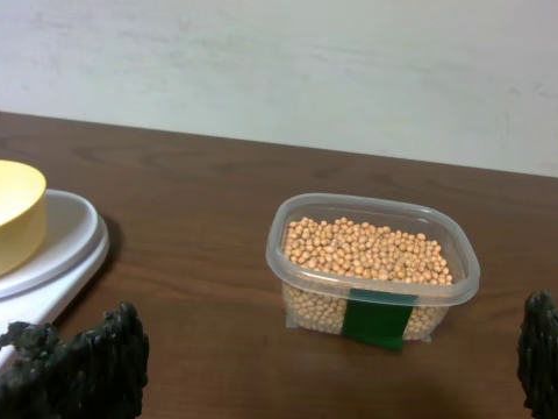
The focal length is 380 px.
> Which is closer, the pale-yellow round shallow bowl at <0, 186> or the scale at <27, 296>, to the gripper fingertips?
The scale sits closer.
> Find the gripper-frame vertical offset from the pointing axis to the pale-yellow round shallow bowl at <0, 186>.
Move the gripper 38 millimeters down.
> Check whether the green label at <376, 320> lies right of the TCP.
Yes.
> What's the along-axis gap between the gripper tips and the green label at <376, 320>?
Something like 144 millimeters.
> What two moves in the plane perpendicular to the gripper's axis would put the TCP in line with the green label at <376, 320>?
Move the gripper 37 millimeters right and 117 millimeters down.
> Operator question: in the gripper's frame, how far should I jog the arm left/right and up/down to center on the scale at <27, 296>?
The sideways and vertical offset from the gripper's axis to the scale at <27, 296> is 210 millimeters left and 95 millimeters down.
